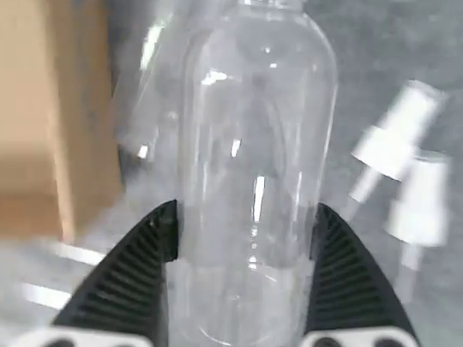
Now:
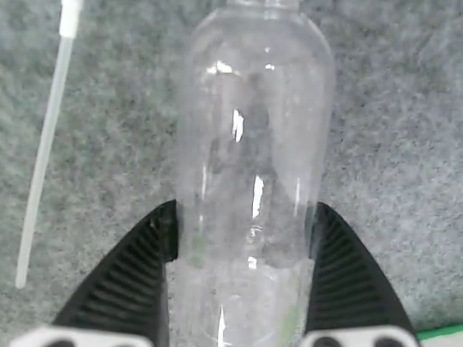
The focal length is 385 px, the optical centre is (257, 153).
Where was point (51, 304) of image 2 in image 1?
out of view
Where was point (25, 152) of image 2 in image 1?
hidden
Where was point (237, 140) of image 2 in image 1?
moved
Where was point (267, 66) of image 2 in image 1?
moved
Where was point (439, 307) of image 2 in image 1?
out of view
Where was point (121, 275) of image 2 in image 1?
on the gripper
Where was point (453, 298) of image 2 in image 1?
out of view
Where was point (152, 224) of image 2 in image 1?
on the gripper
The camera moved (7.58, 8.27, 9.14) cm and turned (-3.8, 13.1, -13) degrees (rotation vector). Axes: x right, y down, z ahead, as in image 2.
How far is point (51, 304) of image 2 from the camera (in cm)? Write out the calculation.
Same point in image 1: out of view, so can't triangulate
Depth by eye ≈ 15.3 cm
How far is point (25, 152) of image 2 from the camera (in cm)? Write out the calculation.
Same point in image 1: hidden, so can't triangulate
Depth by eye ≈ 13.2 cm
